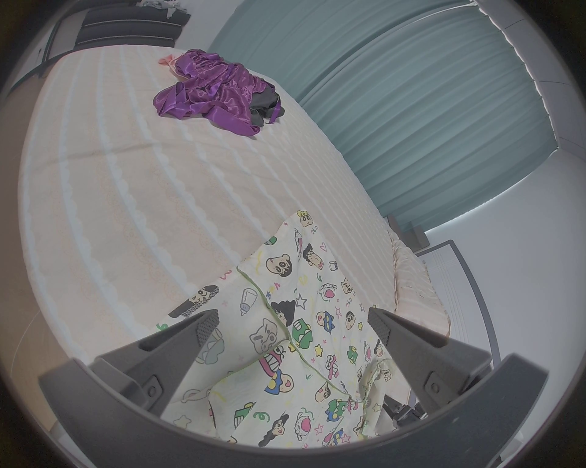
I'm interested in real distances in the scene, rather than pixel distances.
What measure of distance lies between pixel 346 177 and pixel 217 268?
0.900 metres

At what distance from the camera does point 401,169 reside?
1182mm

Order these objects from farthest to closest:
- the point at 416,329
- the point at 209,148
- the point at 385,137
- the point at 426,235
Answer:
1. the point at 426,235
2. the point at 385,137
3. the point at 209,148
4. the point at 416,329

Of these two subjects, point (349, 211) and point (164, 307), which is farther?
point (349, 211)

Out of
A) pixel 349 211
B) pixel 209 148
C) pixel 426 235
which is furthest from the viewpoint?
pixel 426 235

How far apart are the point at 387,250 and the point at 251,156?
85.8cm

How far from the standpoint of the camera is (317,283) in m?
0.307

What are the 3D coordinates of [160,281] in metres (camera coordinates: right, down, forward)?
(-0.151, 0.054, 0.143)

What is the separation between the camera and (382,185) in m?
1.333

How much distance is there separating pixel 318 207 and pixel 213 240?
1.074ft

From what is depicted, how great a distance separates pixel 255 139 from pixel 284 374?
0.522 meters

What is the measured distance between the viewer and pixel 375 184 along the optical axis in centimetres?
135.7

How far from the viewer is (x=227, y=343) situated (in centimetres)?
16.0

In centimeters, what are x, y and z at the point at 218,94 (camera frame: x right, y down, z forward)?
(-18.7, -35.6, 29.7)

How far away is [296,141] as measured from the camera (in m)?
0.589

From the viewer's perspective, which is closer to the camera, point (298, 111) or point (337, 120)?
point (298, 111)

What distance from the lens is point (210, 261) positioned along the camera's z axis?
19.7 centimetres

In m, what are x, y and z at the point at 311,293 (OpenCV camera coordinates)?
(0.036, 0.112, 0.288)

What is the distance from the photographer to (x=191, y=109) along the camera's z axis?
250 mm

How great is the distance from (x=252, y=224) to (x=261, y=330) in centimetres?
16.9

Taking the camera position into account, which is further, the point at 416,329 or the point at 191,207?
the point at 191,207

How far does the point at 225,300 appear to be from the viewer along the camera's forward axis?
0.595 ft

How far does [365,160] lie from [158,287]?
156.7 centimetres
